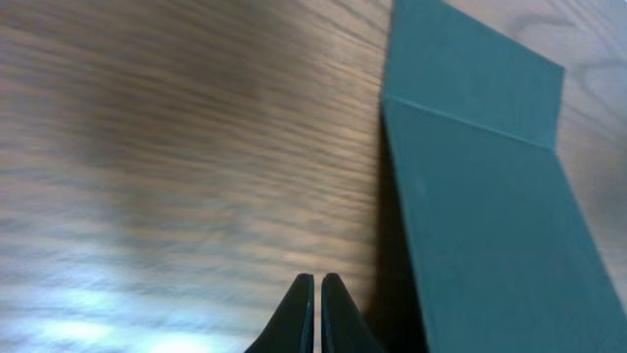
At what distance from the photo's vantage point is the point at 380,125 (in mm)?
200

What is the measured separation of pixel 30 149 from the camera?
123 mm

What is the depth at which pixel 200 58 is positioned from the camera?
0.15 m

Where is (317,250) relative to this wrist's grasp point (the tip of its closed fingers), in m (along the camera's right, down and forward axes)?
(0.002, 0.008, 0.088)

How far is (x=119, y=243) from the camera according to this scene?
139 mm

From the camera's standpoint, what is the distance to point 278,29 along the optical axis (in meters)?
0.17

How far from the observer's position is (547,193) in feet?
0.81

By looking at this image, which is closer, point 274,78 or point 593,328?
point 274,78

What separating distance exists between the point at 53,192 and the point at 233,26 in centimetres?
10.8

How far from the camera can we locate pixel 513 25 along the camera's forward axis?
0.26 metres

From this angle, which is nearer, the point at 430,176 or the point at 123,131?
the point at 123,131

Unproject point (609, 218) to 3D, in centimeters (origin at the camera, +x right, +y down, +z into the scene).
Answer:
(32.5, 4.5, 35.0)

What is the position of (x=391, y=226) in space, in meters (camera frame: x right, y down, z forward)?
(0.049, 0.032, 0.208)

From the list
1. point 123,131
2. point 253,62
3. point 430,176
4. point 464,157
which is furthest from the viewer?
point 464,157

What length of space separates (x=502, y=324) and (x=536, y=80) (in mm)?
215

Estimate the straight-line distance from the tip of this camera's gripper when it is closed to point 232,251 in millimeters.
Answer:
78

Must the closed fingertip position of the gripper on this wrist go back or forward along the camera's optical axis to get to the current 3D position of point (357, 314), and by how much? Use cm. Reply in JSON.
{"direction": "back", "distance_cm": 2.7}

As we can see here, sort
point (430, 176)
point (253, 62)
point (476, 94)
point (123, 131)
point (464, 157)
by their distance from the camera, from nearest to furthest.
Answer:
point (123, 131)
point (253, 62)
point (430, 176)
point (464, 157)
point (476, 94)

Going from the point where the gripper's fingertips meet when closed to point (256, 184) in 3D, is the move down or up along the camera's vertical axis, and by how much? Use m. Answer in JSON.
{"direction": "up", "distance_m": 0.030}

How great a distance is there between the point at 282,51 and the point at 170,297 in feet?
0.44

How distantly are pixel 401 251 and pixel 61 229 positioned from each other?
18.4cm

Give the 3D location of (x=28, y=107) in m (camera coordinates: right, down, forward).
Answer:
(-0.112, -0.027, 0.123)

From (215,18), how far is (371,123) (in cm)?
10.4

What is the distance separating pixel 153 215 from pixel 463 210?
0.17 meters

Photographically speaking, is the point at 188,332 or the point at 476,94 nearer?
the point at 188,332

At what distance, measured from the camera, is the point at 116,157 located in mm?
136

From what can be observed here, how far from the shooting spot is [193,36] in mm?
148
